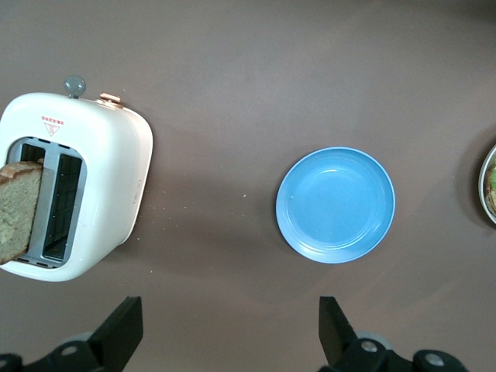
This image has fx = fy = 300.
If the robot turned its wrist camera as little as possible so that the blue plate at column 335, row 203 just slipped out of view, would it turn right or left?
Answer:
left
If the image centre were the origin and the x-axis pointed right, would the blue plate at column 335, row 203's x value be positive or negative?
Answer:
positive
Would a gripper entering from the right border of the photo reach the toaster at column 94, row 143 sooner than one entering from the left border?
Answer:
no
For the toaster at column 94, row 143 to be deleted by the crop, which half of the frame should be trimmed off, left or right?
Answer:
left
